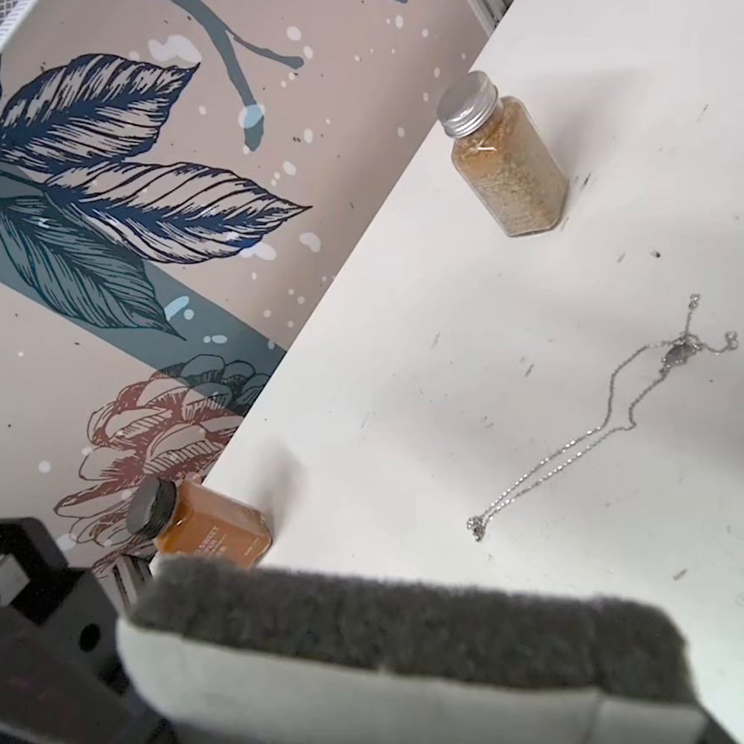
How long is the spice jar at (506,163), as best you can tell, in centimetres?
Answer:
11.8 cm
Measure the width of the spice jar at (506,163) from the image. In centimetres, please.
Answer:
5.9 cm
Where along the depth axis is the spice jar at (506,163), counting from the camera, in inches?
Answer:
15.8 in
